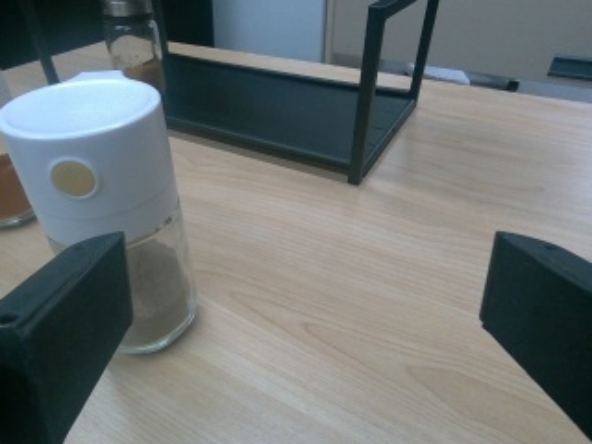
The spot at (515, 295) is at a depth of 0.087m.
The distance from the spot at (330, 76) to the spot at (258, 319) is 0.456m.
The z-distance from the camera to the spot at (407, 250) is 0.288m.
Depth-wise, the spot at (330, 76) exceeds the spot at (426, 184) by 0.236m.
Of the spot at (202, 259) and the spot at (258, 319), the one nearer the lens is the spot at (258, 319).
